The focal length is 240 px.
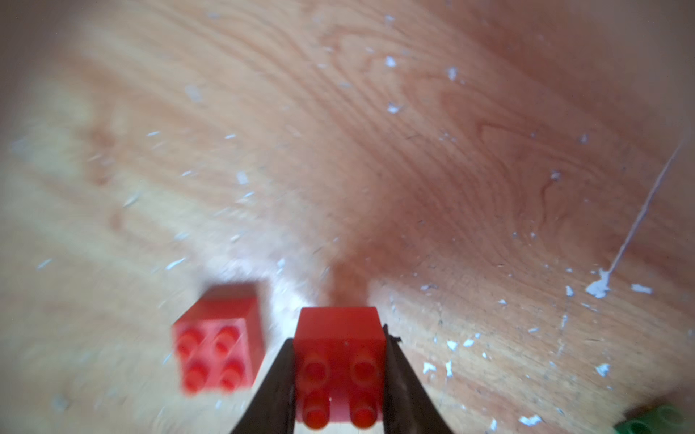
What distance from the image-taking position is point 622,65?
4.05 inches

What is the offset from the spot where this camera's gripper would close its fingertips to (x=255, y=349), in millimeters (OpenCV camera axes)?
(-40, 8, 17)

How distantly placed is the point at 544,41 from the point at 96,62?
191 millimetres

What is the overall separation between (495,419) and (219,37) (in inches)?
8.67

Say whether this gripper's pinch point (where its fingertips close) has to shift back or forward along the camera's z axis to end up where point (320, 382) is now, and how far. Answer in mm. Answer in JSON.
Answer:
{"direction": "back", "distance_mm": 19}

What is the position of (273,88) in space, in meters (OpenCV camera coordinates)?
(-0.029, -0.050, 0.106)

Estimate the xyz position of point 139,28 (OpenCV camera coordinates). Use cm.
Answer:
(-8.5, -7.3, 10.3)

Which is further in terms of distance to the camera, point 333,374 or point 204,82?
point 204,82

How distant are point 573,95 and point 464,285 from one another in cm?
9.0

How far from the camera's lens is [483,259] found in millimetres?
117

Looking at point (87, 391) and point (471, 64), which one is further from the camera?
point (87, 391)

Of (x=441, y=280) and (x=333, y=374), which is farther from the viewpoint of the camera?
(x=441, y=280)

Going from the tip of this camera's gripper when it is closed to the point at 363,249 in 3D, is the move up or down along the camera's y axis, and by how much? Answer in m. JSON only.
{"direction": "up", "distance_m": 0.035}

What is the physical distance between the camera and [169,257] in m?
0.118

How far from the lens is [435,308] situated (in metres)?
0.121

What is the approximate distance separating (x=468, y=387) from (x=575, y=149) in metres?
0.119

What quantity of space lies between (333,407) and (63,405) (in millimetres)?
161

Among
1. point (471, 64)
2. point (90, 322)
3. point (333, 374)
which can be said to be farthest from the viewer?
point (90, 322)

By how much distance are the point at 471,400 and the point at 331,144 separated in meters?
0.143

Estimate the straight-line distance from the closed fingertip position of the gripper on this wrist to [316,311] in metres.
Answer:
0.018

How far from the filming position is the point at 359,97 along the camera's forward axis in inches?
4.18

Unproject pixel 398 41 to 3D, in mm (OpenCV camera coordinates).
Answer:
(24, -67, 102)

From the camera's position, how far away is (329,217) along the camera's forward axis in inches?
4.50

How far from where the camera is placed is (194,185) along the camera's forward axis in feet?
0.370

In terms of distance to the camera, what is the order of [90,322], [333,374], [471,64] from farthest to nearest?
[90,322]
[471,64]
[333,374]

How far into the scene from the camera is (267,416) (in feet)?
0.205

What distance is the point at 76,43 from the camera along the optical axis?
10.4 centimetres
